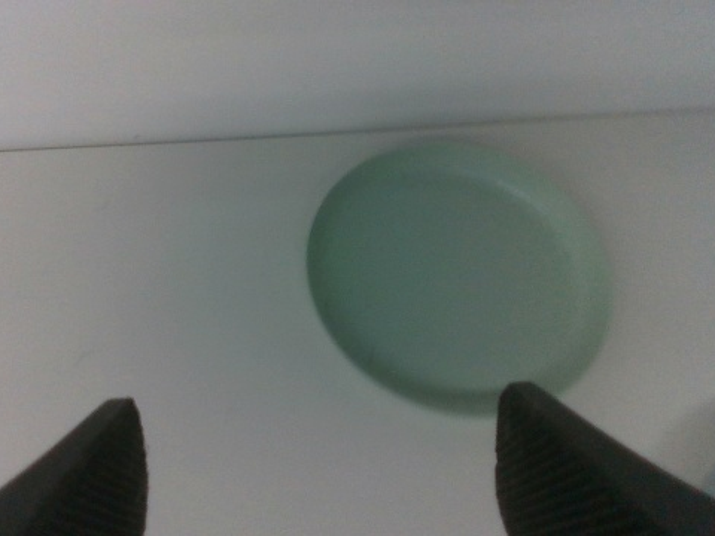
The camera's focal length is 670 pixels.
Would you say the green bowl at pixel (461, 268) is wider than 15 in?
no

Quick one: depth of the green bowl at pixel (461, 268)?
17.2 in

